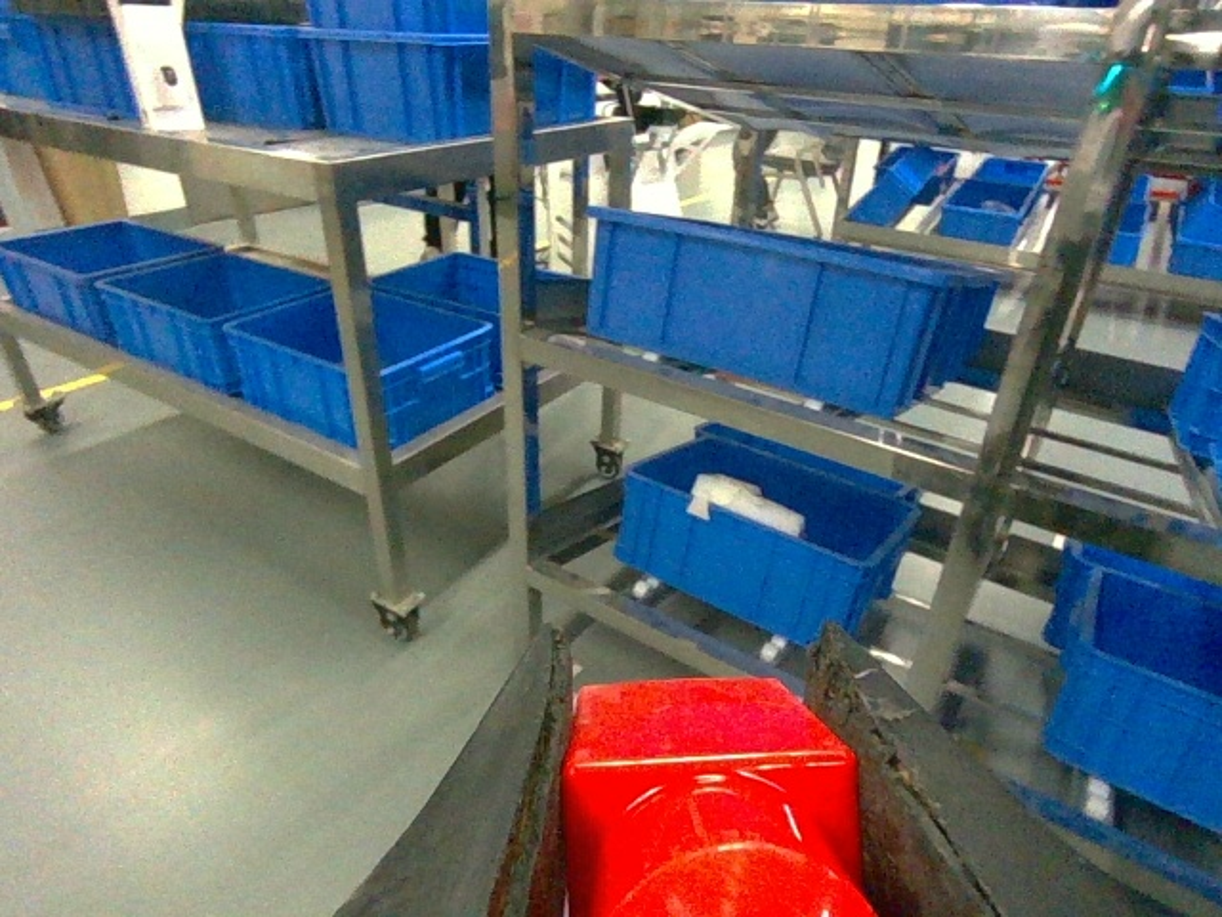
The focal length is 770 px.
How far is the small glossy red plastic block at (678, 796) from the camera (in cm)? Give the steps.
Real size ~ 2.8 cm
Edges: (562, 796), (858, 796)
Size in the image = 858 - 562 = 296 px
Distance from the camera = focal length * real size / size in the image = 770 * 2.8 / 296 = 7.3 cm
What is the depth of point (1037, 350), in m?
0.71
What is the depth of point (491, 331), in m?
1.50
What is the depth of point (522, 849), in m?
0.07
